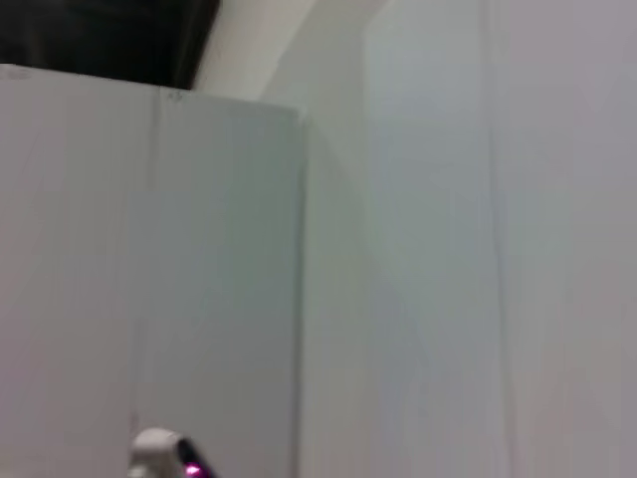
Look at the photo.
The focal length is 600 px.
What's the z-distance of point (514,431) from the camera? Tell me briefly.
0.66 metres, roughly.
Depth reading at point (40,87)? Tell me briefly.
Looks like 1.46 metres.
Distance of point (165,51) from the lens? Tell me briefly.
Roughly 4.25 metres.
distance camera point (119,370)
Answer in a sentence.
I'd estimate 1.37 metres.
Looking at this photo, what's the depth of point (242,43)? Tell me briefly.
Depth: 2.45 metres.
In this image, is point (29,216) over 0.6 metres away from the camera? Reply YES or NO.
YES
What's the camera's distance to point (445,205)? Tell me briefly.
About 0.83 metres from the camera.
